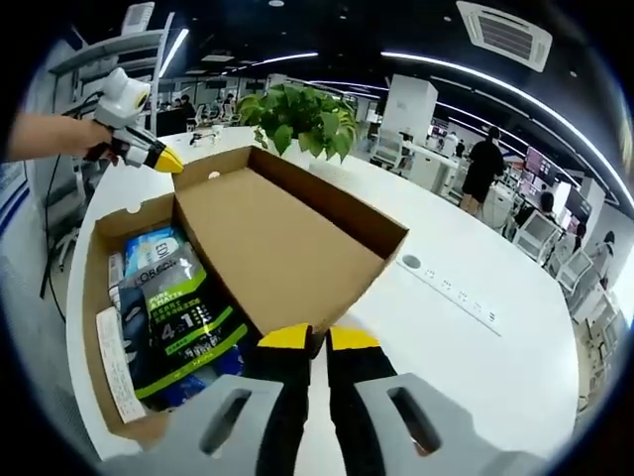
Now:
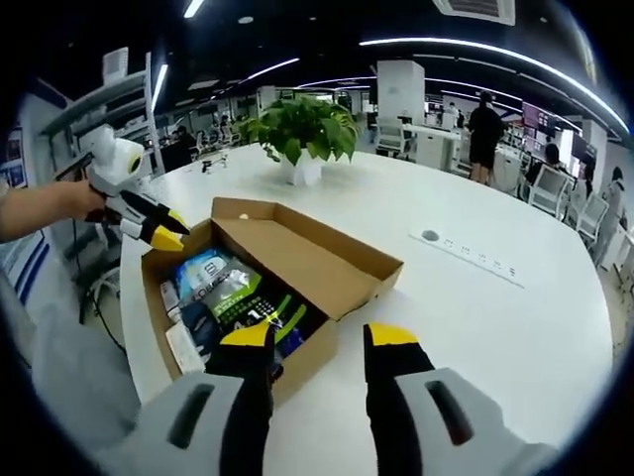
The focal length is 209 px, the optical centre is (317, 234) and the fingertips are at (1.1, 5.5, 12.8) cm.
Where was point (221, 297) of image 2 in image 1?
[159, 289]
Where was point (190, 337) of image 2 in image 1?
[119, 327]
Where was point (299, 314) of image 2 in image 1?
[239, 334]
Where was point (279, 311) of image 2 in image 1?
[216, 324]
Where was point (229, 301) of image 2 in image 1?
[165, 296]
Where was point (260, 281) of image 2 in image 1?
[204, 279]
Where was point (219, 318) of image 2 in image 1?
[151, 314]
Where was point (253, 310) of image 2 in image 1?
[187, 314]
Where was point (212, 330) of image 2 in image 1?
[141, 326]
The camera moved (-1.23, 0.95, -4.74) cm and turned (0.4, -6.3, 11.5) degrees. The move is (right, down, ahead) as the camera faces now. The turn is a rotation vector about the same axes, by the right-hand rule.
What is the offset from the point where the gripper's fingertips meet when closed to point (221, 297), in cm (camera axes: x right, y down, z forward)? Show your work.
Same point in image 1: (159, 289)
Lens distortion: too large to triangulate
Estimated depth ≈ 22.8 cm
Right of the camera ≈ -11.8 cm
Down from the camera ≈ 7.8 cm
From the fingertips = (right, down, depth) - fingertips = (-11.8, 7.8, 22.8) - (1.1, 5.5, 12.8) = (-12.9, 2.3, 10.0) cm
Between the fingers? no
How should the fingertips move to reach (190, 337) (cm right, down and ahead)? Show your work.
Same point in image 1: (119, 327)
Lens distortion: too large to triangulate
Estimated depth ≈ 18.0 cm
Right of the camera ≈ -14.1 cm
Down from the camera ≈ 11.5 cm
From the fingertips = (right, down, depth) - fingertips = (-14.1, 11.5, 18.0) - (1.1, 5.5, 12.8) = (-15.2, 6.0, 5.2) cm
Between the fingers? no
